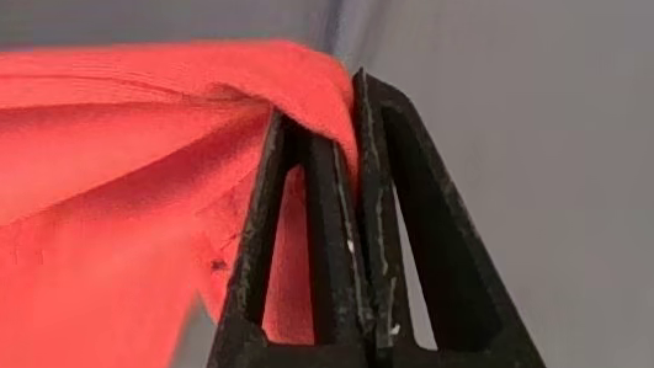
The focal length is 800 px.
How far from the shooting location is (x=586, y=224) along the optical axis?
41.5 cm

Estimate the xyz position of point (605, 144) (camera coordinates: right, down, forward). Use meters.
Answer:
(0.139, -0.021, 0.407)

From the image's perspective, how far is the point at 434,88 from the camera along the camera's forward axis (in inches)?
15.22

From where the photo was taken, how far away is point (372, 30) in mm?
375

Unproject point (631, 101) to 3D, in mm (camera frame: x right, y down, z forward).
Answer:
(151, -42, 404)

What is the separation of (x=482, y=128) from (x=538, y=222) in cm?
5.7

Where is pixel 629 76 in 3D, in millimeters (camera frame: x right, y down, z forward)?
(150, -54, 401)

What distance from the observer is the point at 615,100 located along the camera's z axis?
1.320 feet

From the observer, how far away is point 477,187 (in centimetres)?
40.1

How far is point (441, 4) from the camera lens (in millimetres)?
379

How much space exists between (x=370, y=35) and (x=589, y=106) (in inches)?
4.62

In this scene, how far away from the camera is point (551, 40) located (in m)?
0.391

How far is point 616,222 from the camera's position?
0.417 m

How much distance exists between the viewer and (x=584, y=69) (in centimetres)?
39.7
